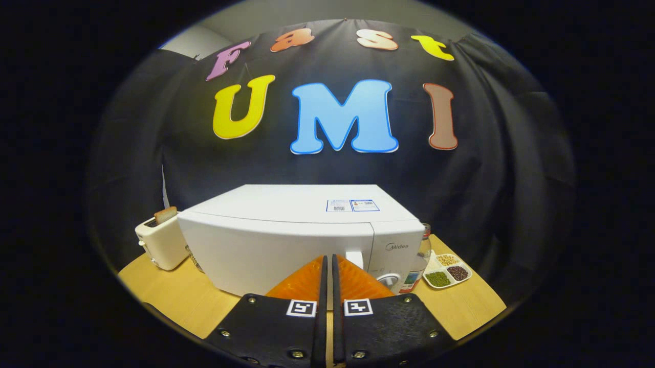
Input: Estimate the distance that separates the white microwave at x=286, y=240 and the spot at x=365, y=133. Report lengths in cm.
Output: 45.7cm.
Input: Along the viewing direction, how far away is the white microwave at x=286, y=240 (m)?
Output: 0.178m.
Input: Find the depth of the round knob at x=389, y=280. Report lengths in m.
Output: 0.199m.
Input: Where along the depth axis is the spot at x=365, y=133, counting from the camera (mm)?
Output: 504mm.
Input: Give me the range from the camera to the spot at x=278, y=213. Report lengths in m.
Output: 0.224m.
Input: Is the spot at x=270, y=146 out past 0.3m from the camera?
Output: Yes.
